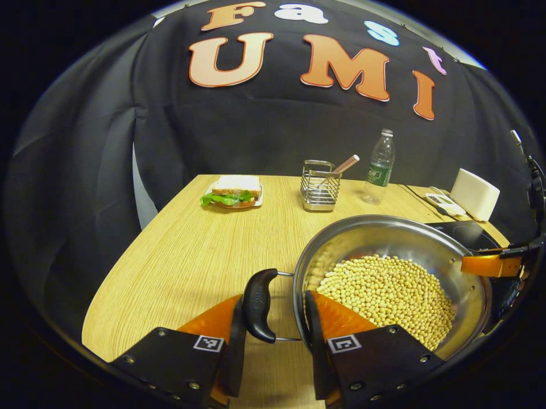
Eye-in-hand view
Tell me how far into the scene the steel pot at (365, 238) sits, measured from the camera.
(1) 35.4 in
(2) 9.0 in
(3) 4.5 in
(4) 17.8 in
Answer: (2)
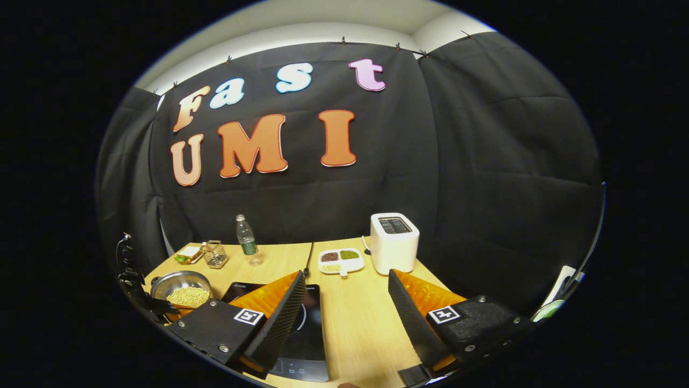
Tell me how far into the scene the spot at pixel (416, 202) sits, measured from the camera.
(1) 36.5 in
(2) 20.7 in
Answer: (1)
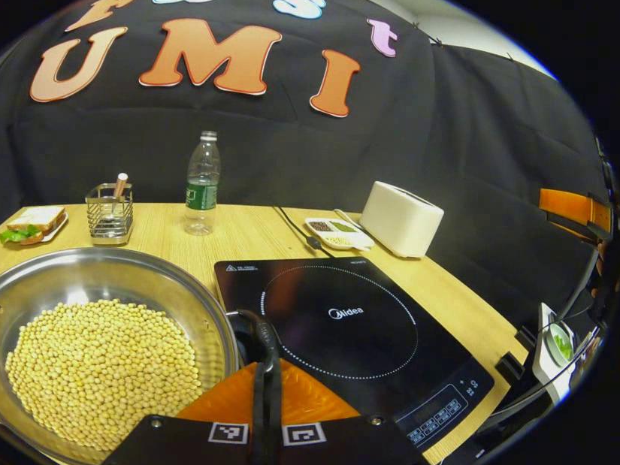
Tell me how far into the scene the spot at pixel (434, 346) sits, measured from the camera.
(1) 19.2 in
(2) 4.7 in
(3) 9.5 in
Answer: (3)
